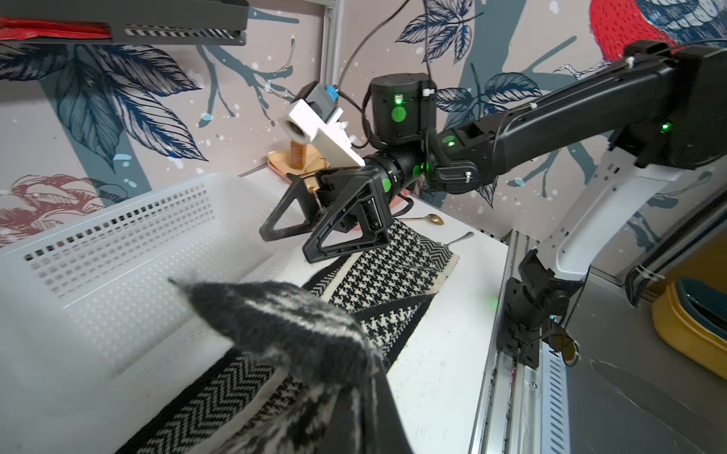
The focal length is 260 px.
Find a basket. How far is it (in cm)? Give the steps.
Pixel: (107, 345)
Edges: (97, 212), (170, 399)
Size in the image = √((170 − 97)² + (399 − 212)²) = 201 px
Actual size ≈ 28.3 cm
Depth = focal length × actual size / size in the image = 260 × 28.3 / 201 = 36.6 cm
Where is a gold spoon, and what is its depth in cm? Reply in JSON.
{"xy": [432, 218], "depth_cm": 73.1}
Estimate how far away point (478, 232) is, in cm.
73.3
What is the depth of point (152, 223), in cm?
45.0
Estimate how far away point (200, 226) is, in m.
0.53
